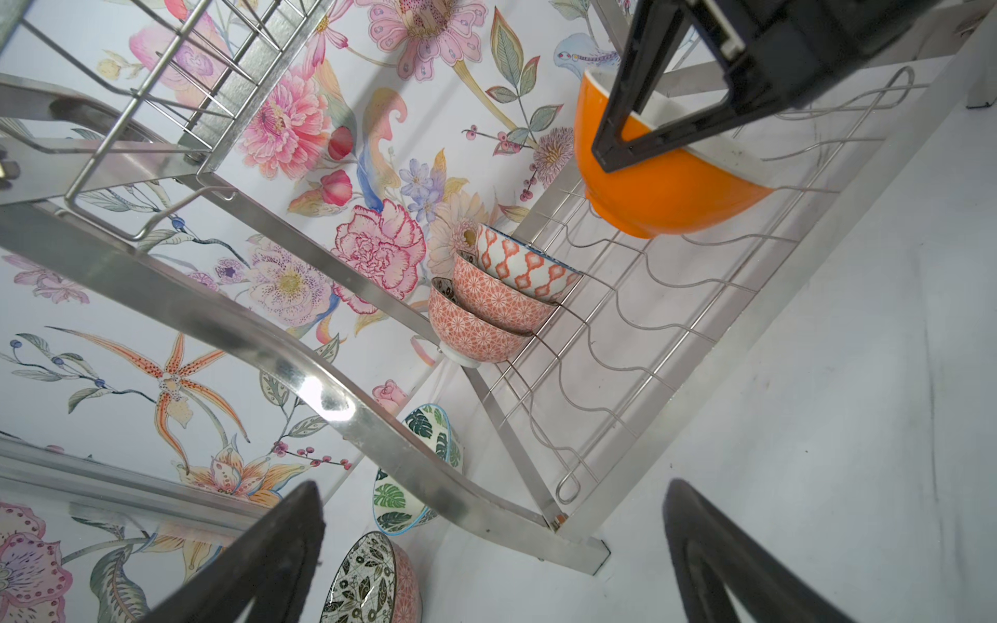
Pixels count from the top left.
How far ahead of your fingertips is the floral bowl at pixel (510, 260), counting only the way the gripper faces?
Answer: 0.228 metres
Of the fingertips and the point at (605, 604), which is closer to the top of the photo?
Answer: The fingertips
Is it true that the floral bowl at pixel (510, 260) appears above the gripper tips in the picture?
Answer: Yes
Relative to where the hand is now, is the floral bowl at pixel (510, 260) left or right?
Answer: Right
